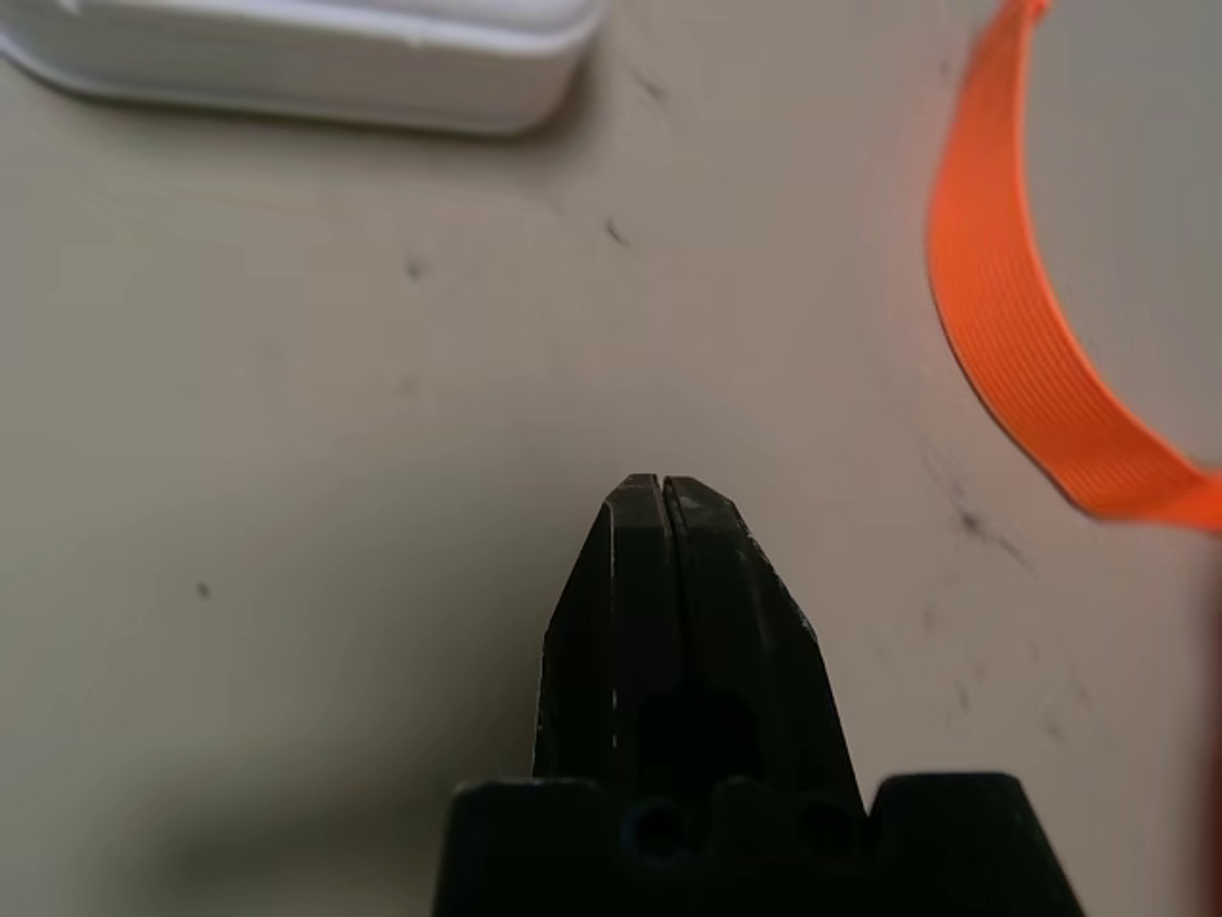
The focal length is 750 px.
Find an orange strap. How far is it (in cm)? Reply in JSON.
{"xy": [1011, 289], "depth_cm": 15.3}
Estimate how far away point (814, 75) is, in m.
0.16
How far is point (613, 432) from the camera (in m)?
0.13
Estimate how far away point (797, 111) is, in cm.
15.8
